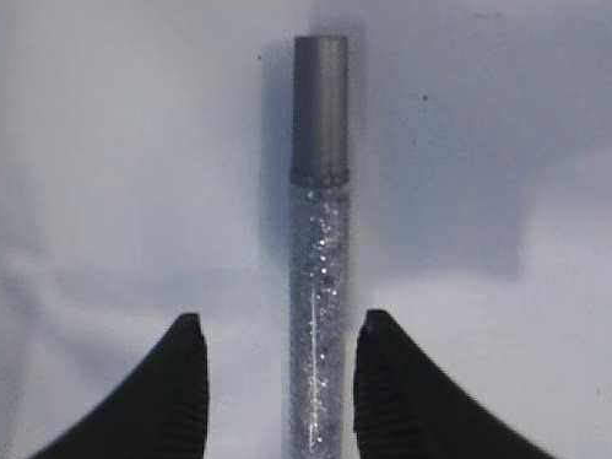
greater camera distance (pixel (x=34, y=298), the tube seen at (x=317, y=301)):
Pixel (x=34, y=298)
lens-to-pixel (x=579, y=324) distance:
6 in
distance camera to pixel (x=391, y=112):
5 in
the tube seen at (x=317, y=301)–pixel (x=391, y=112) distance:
2 in
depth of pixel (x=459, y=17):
5 in
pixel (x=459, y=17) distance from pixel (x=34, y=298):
5 in
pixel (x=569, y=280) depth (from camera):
6 in
